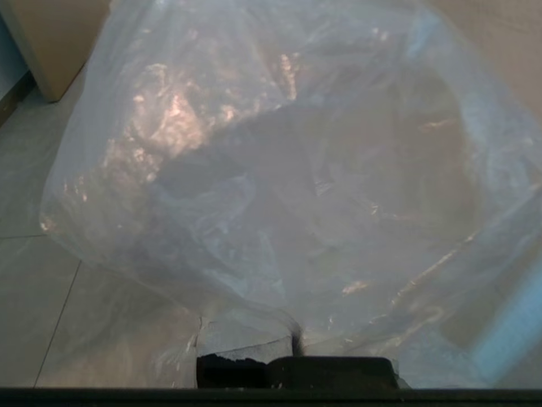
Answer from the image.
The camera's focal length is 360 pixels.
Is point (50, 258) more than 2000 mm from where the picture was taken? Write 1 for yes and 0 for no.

0

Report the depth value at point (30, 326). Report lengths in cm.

80.1 cm

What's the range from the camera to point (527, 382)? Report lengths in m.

0.704 m

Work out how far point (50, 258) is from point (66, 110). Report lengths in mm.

830 mm

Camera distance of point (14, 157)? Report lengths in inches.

50.2 in

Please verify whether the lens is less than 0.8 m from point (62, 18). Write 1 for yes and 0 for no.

0

